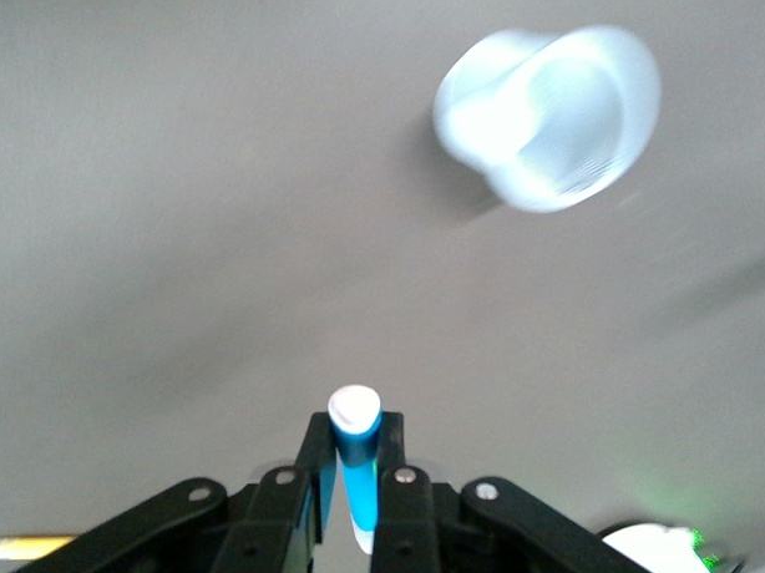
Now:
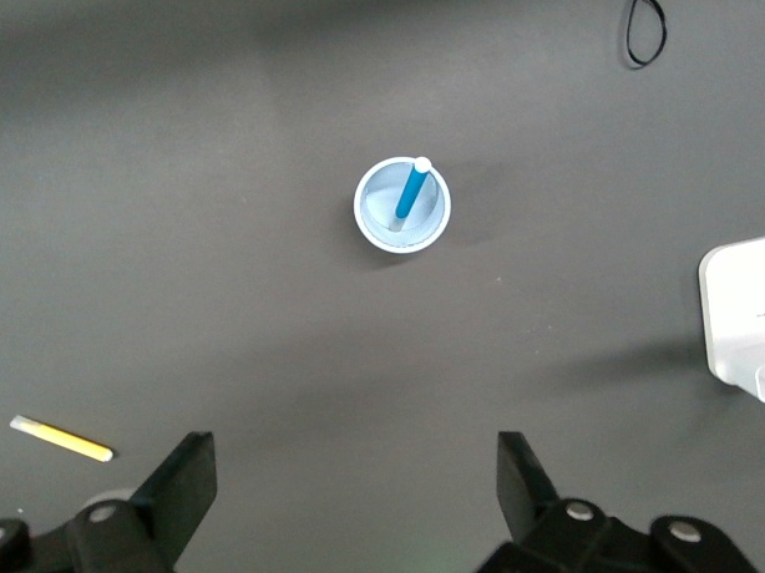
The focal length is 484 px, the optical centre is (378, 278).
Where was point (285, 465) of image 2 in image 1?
hidden
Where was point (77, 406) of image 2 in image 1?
[62, 500]
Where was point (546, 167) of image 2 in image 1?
[709, 14]
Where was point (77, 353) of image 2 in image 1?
[36, 436]
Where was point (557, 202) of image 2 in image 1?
[718, 68]
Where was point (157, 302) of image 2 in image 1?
[144, 337]
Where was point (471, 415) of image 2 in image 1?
[594, 368]
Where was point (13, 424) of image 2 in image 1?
out of view
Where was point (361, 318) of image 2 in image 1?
[455, 287]
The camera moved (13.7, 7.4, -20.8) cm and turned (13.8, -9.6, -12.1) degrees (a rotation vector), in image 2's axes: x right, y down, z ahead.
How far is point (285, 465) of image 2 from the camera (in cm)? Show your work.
Same point in image 1: hidden, so can't triangulate
Estimated depth ≈ 62.9 cm
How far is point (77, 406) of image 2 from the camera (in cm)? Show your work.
Same point in image 1: (62, 500)
Lens distortion: small
Without the rotation = (62, 500) rotated by (-13.8, 9.6, 12.1) degrees = (85, 558)
Shift in y = 558 - 406 = 152 px
Pixels from centre = 558 - 278 = 280 px
Depth = (focal length * move down - pixels from centre * move ahead) / shift = (484 * 7.4 - 280 * (-20.8)) / 152 = (3581.6 - (-5824)) / 152 = 9405.6 / 152 = 61.9 cm
